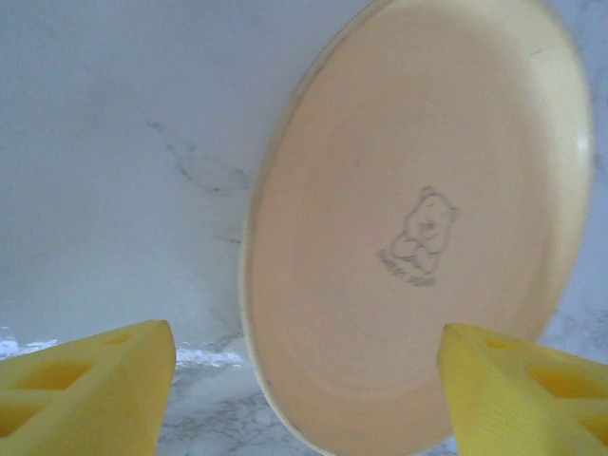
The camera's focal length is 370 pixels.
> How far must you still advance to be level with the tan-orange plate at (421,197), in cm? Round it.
9
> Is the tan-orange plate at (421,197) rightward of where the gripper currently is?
yes
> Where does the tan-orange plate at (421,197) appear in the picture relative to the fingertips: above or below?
above
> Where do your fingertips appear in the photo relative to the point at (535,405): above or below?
above
